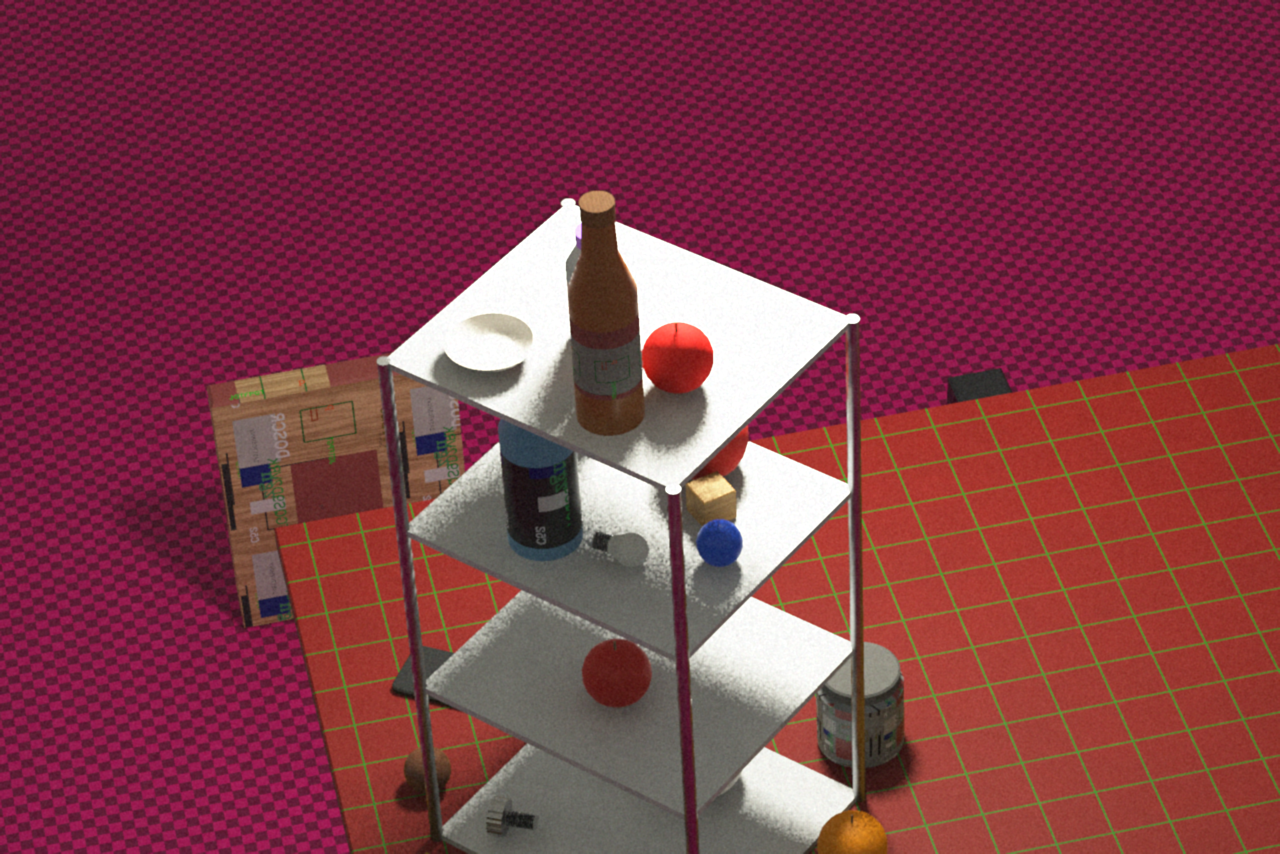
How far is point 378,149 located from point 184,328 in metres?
0.506

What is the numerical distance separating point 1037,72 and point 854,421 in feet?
9.243

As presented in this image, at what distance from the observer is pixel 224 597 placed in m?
5.553

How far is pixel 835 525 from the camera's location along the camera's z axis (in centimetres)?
430.6

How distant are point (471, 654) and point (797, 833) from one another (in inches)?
14.58

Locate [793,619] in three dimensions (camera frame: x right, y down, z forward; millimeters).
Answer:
(148, 185, 3895)

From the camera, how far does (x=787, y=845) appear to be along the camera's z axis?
3.943 m

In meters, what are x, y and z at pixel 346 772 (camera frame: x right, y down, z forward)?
(-0.294, 0.346, 4.058)

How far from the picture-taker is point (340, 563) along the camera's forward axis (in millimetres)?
4296

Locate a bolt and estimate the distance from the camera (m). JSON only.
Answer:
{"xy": [507, 817], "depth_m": 3.956}

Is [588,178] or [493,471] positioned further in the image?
[588,178]

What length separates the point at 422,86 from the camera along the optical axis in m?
6.450

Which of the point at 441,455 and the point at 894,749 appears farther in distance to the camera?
the point at 441,455

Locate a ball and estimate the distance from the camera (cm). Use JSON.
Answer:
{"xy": [719, 543], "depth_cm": 363.2}

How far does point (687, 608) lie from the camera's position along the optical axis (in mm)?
3621

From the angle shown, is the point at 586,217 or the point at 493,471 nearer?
the point at 586,217

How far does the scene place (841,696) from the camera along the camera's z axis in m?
3.969

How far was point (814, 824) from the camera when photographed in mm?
3963

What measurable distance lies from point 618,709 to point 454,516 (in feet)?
0.824
